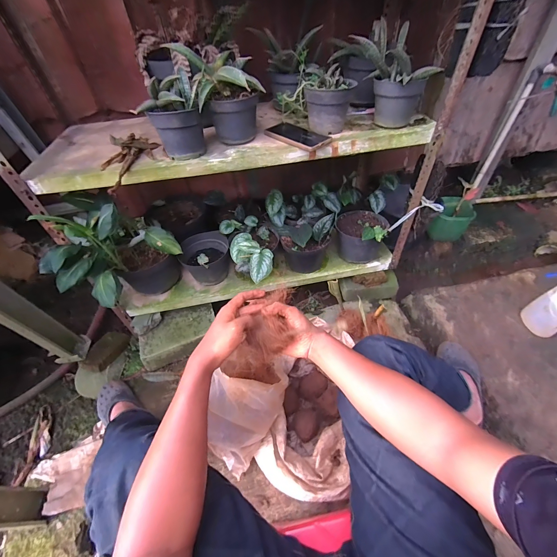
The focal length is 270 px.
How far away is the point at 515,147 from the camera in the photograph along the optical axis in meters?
1.287

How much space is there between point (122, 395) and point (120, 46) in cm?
107.5

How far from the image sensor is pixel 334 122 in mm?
644

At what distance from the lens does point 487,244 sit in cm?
129.2

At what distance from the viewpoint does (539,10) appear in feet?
2.848

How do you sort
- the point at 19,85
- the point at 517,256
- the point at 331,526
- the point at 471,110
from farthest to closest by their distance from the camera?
the point at 517,256 → the point at 471,110 → the point at 19,85 → the point at 331,526

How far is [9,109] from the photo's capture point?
80.5cm

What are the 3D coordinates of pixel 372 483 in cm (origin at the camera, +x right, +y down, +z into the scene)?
(14.2, 30.7, 40.2)

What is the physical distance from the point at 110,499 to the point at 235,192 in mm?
1101

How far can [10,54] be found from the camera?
32.04 inches

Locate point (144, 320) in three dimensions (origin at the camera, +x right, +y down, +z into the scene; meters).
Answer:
(-0.457, 0.144, 0.916)

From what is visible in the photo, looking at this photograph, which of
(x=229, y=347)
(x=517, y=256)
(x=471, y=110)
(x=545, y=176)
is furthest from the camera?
(x=545, y=176)

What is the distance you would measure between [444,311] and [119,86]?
138.3 centimetres

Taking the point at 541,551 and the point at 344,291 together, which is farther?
the point at 344,291

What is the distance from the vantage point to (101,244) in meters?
0.700

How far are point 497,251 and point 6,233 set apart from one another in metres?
1.995

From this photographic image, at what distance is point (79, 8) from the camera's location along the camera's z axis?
0.768 metres

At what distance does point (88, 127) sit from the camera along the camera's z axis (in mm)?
827

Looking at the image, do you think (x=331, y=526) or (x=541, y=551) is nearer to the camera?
(x=541, y=551)

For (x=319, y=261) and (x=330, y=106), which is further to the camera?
(x=319, y=261)

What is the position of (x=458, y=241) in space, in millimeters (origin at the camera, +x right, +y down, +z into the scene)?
(857, -175, 1274)

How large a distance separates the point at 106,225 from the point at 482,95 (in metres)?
1.464

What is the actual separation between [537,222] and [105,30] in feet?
6.512
